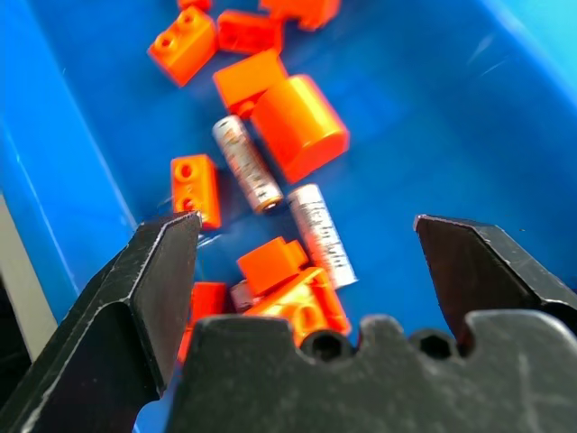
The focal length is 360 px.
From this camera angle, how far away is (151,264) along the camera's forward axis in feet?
0.218

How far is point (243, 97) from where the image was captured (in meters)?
0.165

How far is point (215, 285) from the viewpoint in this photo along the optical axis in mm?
151

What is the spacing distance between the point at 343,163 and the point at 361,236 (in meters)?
0.036

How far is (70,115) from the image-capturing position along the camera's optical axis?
178mm

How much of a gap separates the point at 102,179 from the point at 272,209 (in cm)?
8.5

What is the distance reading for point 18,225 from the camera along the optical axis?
0.382 ft

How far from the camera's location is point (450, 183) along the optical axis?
0.163 m

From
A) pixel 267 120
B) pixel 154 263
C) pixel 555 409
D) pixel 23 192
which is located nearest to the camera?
pixel 555 409

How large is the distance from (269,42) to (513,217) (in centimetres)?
14.1

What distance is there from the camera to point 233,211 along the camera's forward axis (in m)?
0.171

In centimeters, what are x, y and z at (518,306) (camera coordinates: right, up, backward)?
(4.1, -1.6, -6.2)

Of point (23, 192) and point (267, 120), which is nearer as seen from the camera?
point (23, 192)

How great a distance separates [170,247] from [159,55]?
0.129 metres

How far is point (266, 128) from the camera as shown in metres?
0.152

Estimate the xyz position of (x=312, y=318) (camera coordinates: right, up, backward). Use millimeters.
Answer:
(11, -39, -136)

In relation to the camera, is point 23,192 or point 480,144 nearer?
point 23,192
